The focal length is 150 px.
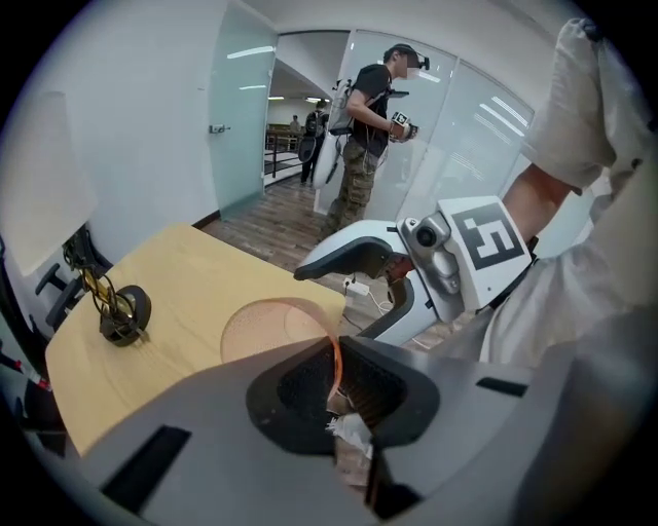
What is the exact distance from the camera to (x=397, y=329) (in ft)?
0.371

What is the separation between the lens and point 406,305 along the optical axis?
117mm

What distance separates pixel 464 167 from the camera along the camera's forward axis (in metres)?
1.245

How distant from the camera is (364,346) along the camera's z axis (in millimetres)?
90

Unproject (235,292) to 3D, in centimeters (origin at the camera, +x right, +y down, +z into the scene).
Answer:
(-19.2, 6.2, 28.2)

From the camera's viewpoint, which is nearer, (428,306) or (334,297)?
(428,306)

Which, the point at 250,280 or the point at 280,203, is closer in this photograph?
the point at 250,280

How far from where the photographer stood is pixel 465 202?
0.103m

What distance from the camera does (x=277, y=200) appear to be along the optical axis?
210.4 centimetres

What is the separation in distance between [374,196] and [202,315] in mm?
1914

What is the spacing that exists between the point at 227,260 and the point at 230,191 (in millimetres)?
1723

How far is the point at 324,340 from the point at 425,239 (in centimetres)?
10.9

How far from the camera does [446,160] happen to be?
4.150 ft

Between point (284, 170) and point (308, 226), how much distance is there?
2051 millimetres

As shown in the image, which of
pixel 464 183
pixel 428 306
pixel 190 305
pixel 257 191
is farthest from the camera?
pixel 257 191

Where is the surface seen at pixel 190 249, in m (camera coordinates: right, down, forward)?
(-0.366, -0.033, 0.324)

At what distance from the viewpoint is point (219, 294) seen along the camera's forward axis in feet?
0.879

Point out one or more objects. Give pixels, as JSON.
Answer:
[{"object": "round cup", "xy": [270, 327]}, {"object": "person", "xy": [365, 123]}]
